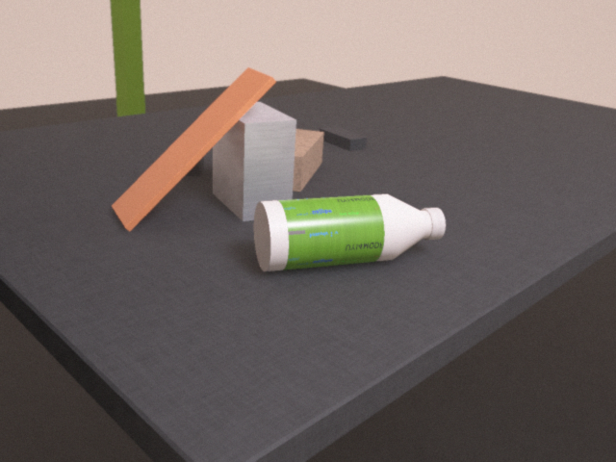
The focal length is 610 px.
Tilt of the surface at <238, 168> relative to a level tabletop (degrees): 90
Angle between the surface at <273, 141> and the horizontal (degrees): 90
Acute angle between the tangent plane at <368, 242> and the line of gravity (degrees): 2
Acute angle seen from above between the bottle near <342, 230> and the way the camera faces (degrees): 70
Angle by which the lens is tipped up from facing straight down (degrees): 67
